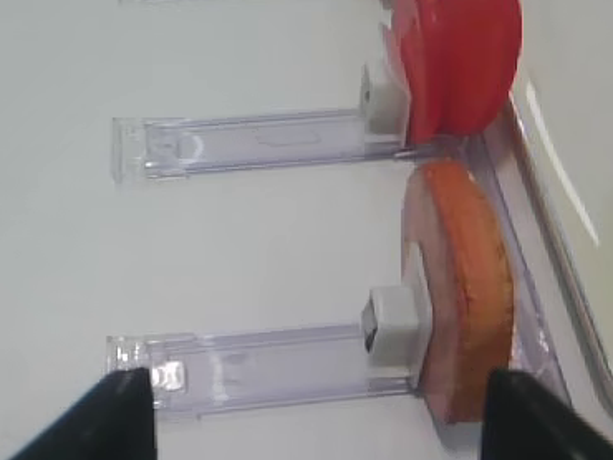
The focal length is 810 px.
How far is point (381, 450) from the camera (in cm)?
32.2
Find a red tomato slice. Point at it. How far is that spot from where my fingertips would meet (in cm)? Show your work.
Where the fingertips would meet: at (320, 400), depth ≈ 12.1 cm
Red tomato slice: at (479, 5), depth ≈ 36.5 cm
Ahead = object depth - fingertip depth = 36.5 - 12.1 = 24.4 cm
Right of the fingertips ≈ 7.3 cm
Down from the fingertips ≈ -12.1 cm
Distance = √(ahead² + right² + down²) = √(24.4² + 7.3² + (-12.1)²) = 28.2 cm
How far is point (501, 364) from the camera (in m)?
0.27
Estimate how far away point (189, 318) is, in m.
0.35
